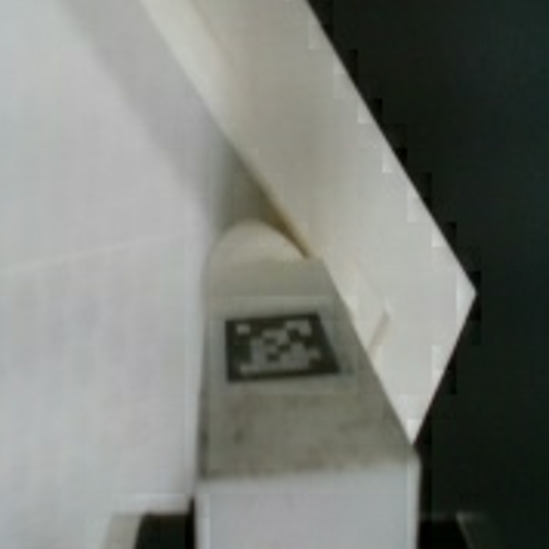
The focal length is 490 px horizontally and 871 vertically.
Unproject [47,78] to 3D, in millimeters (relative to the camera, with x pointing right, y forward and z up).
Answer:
(-64, 138, 31)

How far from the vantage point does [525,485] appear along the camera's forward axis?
0.191 metres

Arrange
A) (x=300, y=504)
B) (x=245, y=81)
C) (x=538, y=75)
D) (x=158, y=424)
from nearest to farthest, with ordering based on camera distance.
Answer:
(x=300, y=504)
(x=245, y=81)
(x=158, y=424)
(x=538, y=75)

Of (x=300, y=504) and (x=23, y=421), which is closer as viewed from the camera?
(x=300, y=504)

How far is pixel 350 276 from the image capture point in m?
0.139

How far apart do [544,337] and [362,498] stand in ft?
0.496

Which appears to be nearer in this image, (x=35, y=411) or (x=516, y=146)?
(x=35, y=411)

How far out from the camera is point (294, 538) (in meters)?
0.065

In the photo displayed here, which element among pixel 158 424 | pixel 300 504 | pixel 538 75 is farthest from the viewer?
pixel 538 75

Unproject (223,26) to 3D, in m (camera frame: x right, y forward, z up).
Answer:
(-0.013, 0.124, 0.035)

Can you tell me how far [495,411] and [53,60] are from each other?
16.5 cm

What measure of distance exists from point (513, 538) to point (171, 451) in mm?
134

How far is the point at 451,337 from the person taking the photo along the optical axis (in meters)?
0.148

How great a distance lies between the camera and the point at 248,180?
153 millimetres

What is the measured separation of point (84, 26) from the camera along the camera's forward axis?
0.139 meters

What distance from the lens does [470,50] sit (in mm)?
170

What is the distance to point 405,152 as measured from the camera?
0.551 ft

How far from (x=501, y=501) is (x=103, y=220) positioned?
0.512ft

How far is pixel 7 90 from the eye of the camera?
136 mm

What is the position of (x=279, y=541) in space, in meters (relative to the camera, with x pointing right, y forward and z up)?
(0.001, 0.064, -0.020)

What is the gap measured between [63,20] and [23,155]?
0.025 m

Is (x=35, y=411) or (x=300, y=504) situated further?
(x=35, y=411)

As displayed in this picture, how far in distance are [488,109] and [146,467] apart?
135mm
